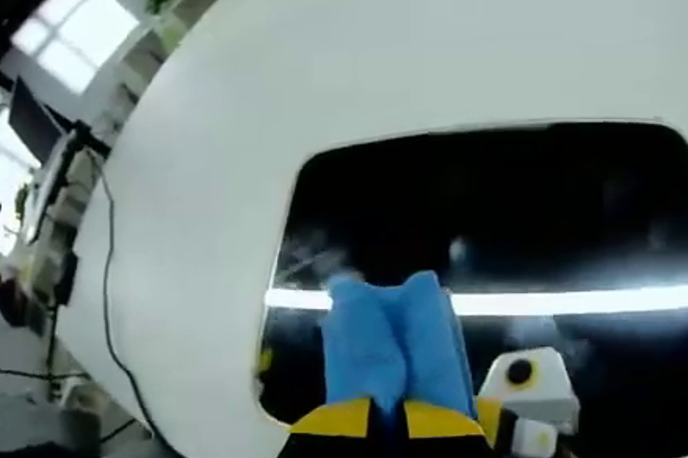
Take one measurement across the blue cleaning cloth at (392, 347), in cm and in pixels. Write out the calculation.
Physical span: about 5.1 cm
Edge pixels: (324, 351), (461, 343)
Span in pixels = sqrt((461 - 324)^2 + (351 - 343)^2) = 137 px
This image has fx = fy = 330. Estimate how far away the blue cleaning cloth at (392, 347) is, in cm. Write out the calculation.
Distance = focal length * physical span / span in pixels = 330 * 5.1 / 137 = 12.3 cm
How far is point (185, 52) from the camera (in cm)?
56.8
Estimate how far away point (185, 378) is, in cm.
19.0
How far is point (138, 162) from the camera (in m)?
0.394
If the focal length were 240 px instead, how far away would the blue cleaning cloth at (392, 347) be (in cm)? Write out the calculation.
Distance = focal length * physical span / span in pixels = 240 * 5.1 / 137 = 8.9 cm
